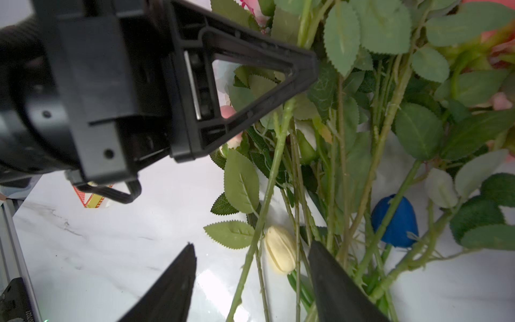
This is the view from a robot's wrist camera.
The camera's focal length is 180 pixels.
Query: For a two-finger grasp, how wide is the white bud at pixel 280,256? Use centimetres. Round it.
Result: ~3 centimetres
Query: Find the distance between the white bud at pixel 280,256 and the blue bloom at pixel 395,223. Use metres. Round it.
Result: ~0.11 metres
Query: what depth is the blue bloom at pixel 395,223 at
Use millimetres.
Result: ~154 millimetres
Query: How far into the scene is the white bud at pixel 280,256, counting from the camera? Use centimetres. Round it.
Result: ~18 centimetres
